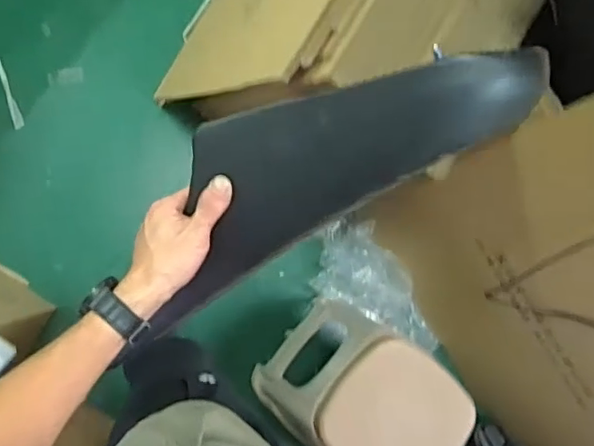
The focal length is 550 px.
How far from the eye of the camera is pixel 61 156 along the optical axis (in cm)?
139.6

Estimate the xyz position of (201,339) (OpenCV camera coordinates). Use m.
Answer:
(-0.249, 0.303, 1.414)

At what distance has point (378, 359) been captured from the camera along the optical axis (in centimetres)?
108.5

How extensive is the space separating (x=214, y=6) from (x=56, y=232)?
715 millimetres

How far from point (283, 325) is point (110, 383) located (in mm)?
548

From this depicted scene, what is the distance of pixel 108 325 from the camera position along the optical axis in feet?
1.47

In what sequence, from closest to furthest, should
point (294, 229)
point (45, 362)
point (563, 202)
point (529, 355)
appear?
1. point (45, 362)
2. point (294, 229)
3. point (563, 202)
4. point (529, 355)

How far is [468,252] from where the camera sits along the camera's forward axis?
1.27m

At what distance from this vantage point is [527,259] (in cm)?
112.3

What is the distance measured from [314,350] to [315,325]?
8.0cm

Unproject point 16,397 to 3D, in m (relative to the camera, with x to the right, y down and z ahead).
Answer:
(-0.218, 0.136, 0.408)

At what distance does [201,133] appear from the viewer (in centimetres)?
47.2

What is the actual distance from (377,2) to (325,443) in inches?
31.43

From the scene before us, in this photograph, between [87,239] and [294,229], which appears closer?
[294,229]

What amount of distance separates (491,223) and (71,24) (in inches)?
46.31

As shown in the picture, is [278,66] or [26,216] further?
[26,216]

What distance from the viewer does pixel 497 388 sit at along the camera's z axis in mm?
1464

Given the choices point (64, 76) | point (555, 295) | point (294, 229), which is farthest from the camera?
point (64, 76)

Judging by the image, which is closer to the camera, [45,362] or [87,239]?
[45,362]

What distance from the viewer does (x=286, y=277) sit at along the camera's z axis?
4.944 ft

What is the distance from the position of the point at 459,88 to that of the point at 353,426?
804 mm

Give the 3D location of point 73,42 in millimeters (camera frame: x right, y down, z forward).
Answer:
(-603, -488, 1450)

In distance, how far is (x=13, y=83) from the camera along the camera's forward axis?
55.31 inches
